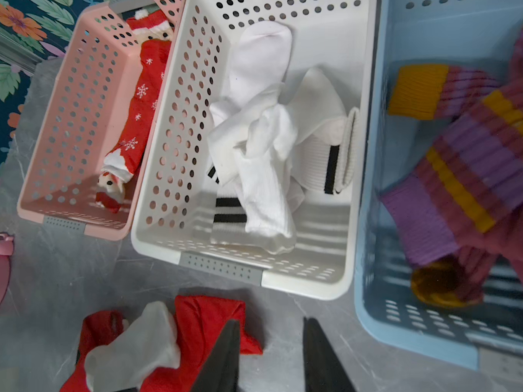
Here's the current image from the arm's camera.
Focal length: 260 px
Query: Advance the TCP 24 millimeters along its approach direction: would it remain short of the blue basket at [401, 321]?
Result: yes
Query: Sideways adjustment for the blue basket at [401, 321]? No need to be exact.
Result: 3 inches to the right
